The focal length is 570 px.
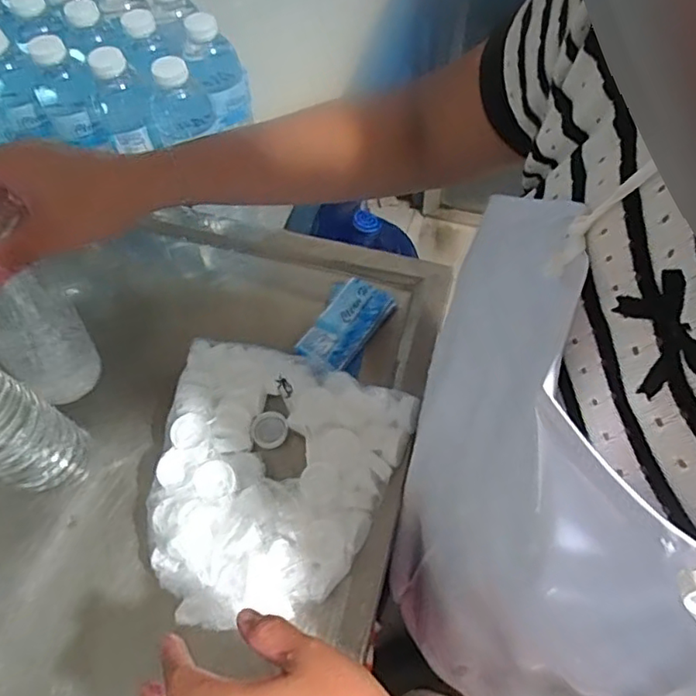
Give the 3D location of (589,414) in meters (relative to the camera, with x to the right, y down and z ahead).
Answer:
(0.101, 0.027, 0.237)

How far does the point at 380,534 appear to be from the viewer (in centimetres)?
48.2

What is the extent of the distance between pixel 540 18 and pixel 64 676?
53.8 centimetres

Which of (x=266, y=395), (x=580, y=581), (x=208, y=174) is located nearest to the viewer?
(x=580, y=581)

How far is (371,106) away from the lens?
0.415m

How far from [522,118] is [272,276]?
34.2 centimetres

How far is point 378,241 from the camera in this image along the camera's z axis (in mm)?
1185

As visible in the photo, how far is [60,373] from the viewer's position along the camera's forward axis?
18.31 inches

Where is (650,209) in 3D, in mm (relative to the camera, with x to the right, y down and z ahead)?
(117, -54, 213)

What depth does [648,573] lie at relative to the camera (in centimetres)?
19.9

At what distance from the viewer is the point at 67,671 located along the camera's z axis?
0.451 metres

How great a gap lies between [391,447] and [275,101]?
92.1cm

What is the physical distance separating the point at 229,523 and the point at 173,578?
5.5cm

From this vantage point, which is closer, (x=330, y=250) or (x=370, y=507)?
(x=370, y=507)

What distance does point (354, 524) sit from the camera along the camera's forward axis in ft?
1.509

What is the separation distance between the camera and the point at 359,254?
23.79 inches

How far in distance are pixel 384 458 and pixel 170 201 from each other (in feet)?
0.853

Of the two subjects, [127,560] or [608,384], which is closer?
[608,384]

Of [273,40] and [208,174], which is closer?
[208,174]

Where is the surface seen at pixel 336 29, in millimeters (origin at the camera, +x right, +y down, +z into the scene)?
(-22, -624, 1083)

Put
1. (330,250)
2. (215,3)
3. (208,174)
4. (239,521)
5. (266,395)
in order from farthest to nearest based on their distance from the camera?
(215,3) > (330,250) > (266,395) > (239,521) > (208,174)

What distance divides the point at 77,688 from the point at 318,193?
401mm

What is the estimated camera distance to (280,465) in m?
0.513
